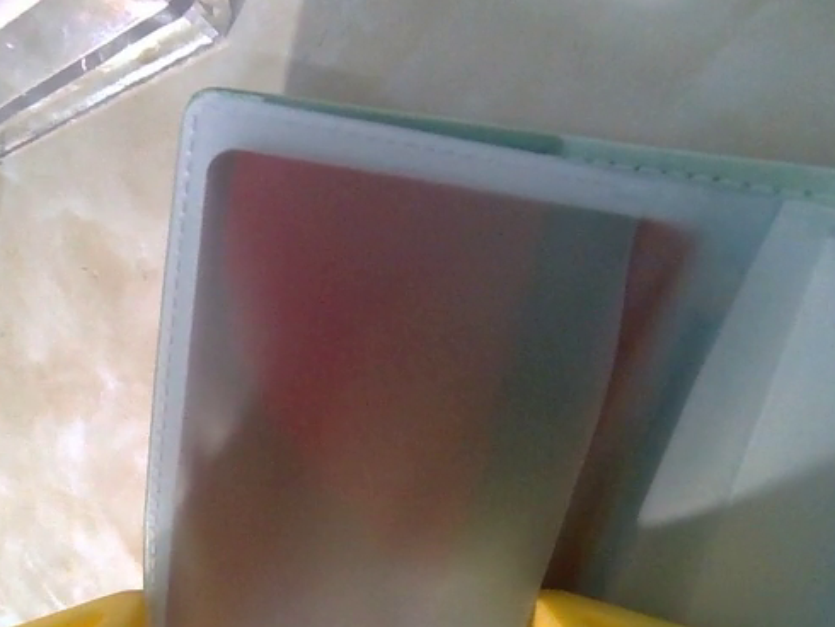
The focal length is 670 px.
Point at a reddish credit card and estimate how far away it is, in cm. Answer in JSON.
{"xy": [357, 297], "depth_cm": 7.7}
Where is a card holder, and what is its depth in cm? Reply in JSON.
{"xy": [372, 126], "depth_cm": 7.4}
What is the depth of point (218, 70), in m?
0.12
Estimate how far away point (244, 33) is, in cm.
11.3
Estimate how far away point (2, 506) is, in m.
0.18
